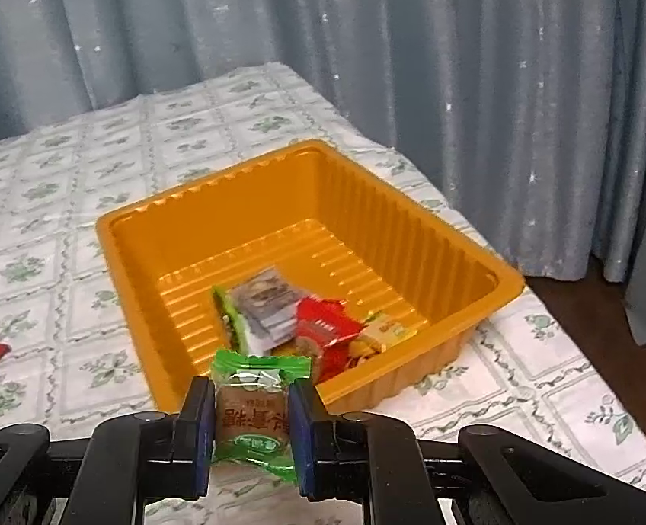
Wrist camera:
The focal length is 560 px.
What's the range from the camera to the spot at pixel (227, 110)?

77.1 centimeters

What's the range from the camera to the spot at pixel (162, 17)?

90.5 centimeters

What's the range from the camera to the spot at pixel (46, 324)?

44.9 centimeters

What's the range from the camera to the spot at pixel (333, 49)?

105.4 centimeters

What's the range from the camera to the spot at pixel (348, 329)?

33.4 centimeters

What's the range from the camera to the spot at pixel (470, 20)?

106.6 centimeters

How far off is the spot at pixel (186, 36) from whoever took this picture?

92.9 centimeters

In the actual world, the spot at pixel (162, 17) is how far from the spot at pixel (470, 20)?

60.7 centimeters

